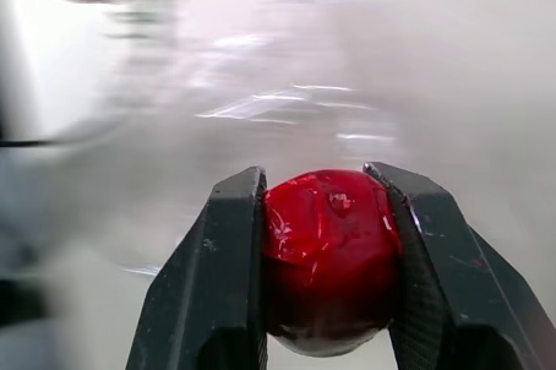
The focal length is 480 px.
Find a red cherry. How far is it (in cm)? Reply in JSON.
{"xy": [331, 244], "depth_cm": 7.2}
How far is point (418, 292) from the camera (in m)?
0.066
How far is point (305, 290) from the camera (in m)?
0.071
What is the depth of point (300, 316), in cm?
7.2
